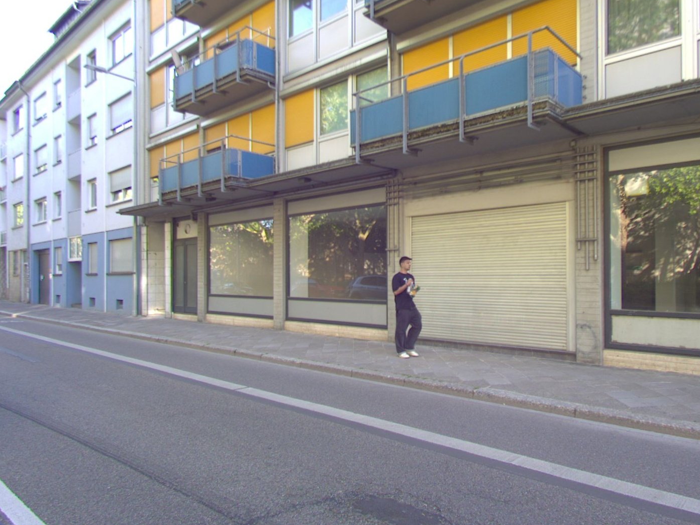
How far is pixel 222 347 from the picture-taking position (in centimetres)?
1113

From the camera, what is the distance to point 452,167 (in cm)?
949

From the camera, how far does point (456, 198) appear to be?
9591 millimetres

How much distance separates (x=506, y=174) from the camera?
8730 mm

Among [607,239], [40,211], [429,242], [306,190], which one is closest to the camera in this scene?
[607,239]

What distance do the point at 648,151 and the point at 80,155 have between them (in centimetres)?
2436

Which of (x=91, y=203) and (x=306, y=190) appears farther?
(x=91, y=203)

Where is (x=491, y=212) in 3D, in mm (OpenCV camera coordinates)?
(2597, -896, 9047)

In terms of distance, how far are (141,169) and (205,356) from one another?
36.8 feet

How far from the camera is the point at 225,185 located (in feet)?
41.3

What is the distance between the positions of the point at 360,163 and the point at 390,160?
623mm

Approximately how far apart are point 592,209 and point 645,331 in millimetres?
1956

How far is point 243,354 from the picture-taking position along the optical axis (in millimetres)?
10228

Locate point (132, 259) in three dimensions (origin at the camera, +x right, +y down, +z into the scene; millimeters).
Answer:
(-8287, -101, 19730)

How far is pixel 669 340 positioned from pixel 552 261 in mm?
2076

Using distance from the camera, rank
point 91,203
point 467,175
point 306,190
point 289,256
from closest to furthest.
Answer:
point 467,175 < point 306,190 < point 289,256 < point 91,203

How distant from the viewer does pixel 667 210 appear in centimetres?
1142

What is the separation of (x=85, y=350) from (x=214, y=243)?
18.4 ft

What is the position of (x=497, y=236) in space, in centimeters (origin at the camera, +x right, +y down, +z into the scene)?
(268, -45, 894)

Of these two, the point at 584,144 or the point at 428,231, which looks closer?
the point at 584,144

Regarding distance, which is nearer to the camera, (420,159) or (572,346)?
(572,346)

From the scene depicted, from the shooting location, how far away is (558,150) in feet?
26.7

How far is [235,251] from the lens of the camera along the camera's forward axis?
55.0ft
